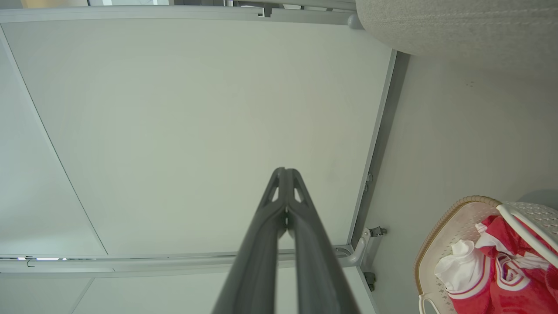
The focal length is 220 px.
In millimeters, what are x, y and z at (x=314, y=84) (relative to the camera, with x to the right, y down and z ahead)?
(117, -231, 689)

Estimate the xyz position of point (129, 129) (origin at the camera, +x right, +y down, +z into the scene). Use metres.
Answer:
(-0.506, -0.090, 0.718)

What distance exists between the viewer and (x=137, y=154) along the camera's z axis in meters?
0.761

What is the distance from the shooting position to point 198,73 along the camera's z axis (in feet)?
2.151

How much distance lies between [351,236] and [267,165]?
564 mm

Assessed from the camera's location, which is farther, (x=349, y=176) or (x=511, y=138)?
(x=349, y=176)

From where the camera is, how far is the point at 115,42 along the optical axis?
0.602 meters

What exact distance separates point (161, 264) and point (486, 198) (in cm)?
110.4

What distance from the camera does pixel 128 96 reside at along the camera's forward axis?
67.1 centimetres

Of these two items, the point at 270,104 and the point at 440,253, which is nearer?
the point at 440,253

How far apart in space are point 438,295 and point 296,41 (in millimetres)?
725

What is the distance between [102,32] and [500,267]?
107.9 centimetres

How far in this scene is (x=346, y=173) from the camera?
854 mm

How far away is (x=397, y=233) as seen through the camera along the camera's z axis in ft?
2.523

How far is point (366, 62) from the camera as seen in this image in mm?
665

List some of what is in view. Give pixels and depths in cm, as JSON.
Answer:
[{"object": "clothing", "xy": [501, 279], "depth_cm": 34.7}, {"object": "basket", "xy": [440, 226], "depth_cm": 40.6}]

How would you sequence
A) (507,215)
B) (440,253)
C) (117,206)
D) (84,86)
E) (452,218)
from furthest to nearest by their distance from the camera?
1. (117,206)
2. (84,86)
3. (440,253)
4. (452,218)
5. (507,215)

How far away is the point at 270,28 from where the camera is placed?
24.05 inches
